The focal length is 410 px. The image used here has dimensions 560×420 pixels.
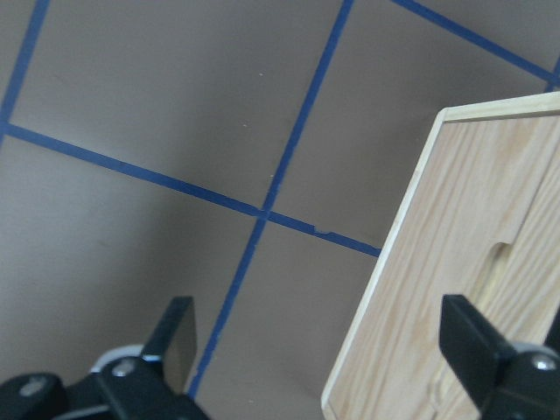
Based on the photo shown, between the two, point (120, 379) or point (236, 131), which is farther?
point (236, 131)

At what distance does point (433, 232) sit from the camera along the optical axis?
13.97 inches

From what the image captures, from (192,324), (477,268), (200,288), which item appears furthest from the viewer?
(200,288)

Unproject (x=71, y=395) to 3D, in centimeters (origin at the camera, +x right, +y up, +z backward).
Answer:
(-5.2, -4.5, -9.8)

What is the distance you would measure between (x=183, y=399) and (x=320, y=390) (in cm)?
39.7

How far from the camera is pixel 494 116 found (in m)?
0.330

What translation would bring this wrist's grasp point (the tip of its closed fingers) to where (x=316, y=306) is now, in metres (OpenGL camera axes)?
(0.019, -0.063, -0.264)

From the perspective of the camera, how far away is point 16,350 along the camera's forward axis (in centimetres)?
37.5

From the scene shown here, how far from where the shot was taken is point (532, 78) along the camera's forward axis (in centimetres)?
42.6

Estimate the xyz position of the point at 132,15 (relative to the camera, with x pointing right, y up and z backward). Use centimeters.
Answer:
(-13.2, 16.5, -34.8)

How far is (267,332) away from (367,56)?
0.289 metres

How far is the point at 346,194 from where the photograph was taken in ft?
1.340

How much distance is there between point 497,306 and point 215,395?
289mm

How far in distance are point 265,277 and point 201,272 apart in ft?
0.205

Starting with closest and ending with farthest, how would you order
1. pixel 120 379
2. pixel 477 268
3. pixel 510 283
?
pixel 120 379 < pixel 510 283 < pixel 477 268

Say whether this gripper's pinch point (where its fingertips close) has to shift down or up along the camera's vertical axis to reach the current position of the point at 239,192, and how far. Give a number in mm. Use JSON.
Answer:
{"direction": "up", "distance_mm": 54}

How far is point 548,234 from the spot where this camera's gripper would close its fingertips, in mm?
172

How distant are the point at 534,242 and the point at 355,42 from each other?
0.239 meters

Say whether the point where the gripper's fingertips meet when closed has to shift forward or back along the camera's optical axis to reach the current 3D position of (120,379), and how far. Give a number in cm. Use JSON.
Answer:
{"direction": "back", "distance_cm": 6.4}

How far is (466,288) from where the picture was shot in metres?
0.296

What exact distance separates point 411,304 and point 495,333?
0.246 meters

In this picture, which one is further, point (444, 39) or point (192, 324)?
point (444, 39)

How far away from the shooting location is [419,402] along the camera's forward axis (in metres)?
0.306

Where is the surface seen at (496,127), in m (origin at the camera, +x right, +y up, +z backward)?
(0.164, 0.064, -0.321)

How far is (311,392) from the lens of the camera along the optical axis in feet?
1.439

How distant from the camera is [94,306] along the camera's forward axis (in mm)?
381

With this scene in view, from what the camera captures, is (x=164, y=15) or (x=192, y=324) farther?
(x=164, y=15)
